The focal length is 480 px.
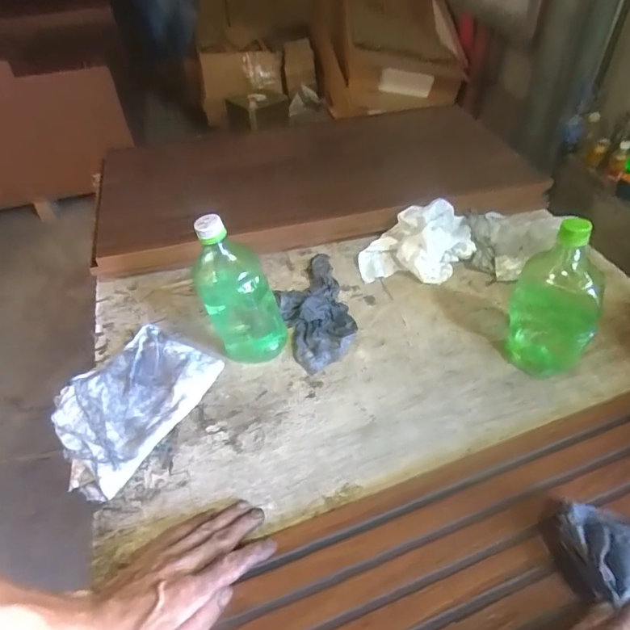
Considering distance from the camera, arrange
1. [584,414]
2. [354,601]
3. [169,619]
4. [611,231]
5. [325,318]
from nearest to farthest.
1. [169,619]
2. [354,601]
3. [584,414]
4. [325,318]
5. [611,231]

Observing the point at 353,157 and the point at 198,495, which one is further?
the point at 353,157

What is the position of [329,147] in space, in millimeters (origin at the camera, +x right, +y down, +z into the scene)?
(28, -328, 936)

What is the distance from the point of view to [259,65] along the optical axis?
243.7 cm

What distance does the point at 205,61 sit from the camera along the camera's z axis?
258.7 centimetres

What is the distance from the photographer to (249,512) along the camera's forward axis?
0.47 m

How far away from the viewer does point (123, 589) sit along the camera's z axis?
39.2cm

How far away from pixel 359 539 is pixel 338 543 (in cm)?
2.1

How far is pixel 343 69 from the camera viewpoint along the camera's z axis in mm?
2073

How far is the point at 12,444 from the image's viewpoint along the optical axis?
144.5 centimetres

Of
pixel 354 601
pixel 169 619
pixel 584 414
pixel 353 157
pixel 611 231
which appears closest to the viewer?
pixel 169 619

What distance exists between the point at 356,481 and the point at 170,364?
277mm

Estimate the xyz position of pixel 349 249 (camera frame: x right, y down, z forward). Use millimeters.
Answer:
(56, -107, 780)

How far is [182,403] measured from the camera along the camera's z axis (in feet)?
1.89

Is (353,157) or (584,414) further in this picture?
(353,157)

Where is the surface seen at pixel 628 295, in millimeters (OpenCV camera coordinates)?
(455, -29, 694)

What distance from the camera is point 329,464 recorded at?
1.709 ft

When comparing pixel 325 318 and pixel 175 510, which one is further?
pixel 325 318

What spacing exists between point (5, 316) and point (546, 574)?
2.07m

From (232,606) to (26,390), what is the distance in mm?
1465

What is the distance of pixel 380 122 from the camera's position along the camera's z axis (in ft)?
3.26

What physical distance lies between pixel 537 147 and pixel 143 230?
58.42 inches

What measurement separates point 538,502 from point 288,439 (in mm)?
263
